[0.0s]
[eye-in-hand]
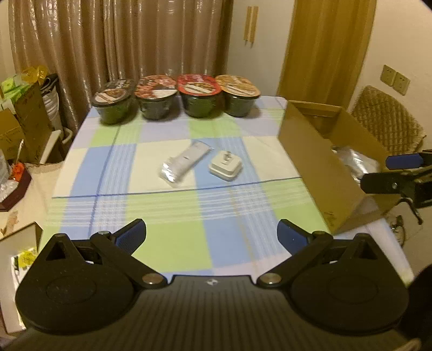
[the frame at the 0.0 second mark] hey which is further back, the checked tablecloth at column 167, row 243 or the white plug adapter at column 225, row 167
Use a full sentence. Given the checked tablecloth at column 167, row 243 and the white plug adapter at column 225, row 167, the farther one from the lens is the white plug adapter.
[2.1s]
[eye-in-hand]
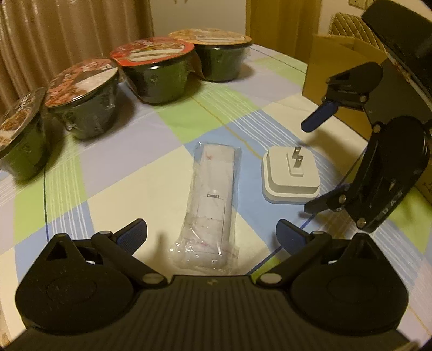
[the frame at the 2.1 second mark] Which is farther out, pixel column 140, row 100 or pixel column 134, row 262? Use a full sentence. Comparing pixel column 134, row 262 and pixel column 140, row 100, the more distant object is pixel column 140, row 100.
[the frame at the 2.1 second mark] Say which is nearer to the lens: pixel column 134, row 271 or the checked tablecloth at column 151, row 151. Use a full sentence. Of pixel column 134, row 271 and the checked tablecloth at column 151, row 151, the lower depth value goes to pixel column 134, row 271.
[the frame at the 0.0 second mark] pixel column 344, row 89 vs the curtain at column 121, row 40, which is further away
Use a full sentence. Between pixel column 344, row 89 and the curtain at column 121, row 40, the greater distance from the camera belongs to the curtain at column 121, row 40.
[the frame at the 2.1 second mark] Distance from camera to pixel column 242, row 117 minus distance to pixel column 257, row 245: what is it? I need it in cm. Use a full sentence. The depth of pixel column 242, row 117 exceeds that of pixel column 257, row 245 by 12.2 centimeters.
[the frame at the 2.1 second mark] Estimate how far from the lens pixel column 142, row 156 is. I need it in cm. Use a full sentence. Along the camera's viewing axis, pixel column 142, row 156 is 25.2 centimeters out.
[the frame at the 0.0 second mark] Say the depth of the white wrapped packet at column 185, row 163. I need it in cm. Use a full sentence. Relative to the camera, the white wrapped packet at column 185, row 163 sits at a depth of 44.6 centimeters.
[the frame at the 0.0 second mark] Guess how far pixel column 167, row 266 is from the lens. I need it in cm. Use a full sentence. The picture puts pixel column 167, row 266 at a depth of 29.3 centimeters.
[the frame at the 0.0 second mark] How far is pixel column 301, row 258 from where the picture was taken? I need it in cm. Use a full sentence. The camera is separated from pixel column 301, row 258 by 7.1 centimeters.
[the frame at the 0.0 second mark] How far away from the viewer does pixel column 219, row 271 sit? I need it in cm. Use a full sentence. The camera is separated from pixel column 219, row 271 by 29.4 centimeters.
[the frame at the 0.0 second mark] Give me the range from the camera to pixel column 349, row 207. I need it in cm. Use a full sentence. From where the picture was taken, pixel column 349, row 207 is about 29.3 centimeters away.
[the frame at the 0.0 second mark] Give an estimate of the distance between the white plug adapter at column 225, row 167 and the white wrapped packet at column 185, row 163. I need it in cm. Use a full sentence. The distance separating the white plug adapter at column 225, row 167 and the white wrapped packet at column 185, row 163 is roughly 9.0 centimeters.
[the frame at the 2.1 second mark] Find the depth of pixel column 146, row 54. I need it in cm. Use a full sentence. The range from the camera to pixel column 146, row 54 is 27.1 centimeters.
